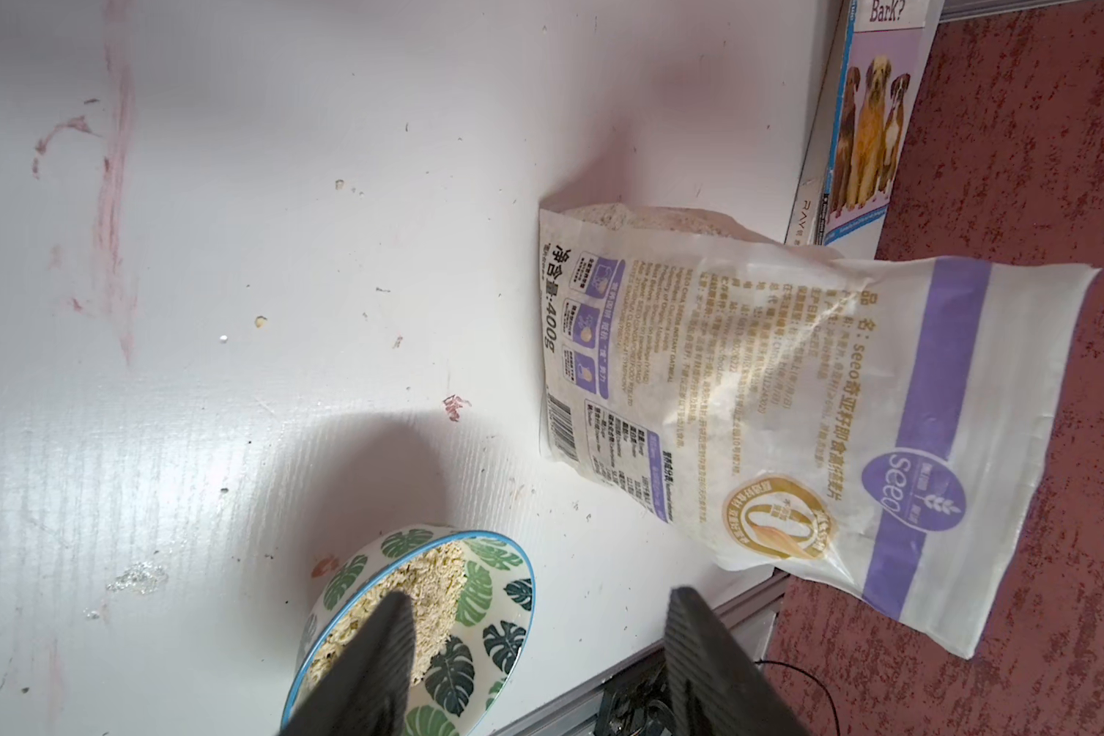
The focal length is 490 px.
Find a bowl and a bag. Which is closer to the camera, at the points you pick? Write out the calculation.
Bowl: at (455, 694), depth: about 25.7 cm
Bag: at (817, 404), depth: about 18.8 cm
Comparison: 18.8 < 25.7
Closer to the camera: bag
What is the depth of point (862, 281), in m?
0.171
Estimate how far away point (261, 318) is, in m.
0.193
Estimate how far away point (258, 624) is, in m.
0.221
